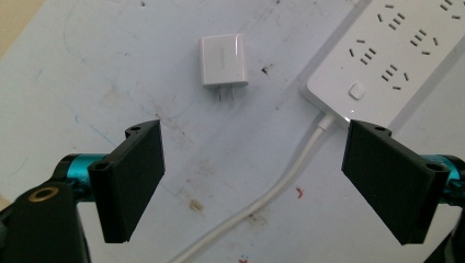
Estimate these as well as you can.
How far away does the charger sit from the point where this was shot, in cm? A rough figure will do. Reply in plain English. The depth of the charger is 23 centimetres.
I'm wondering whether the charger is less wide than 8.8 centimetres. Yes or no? yes
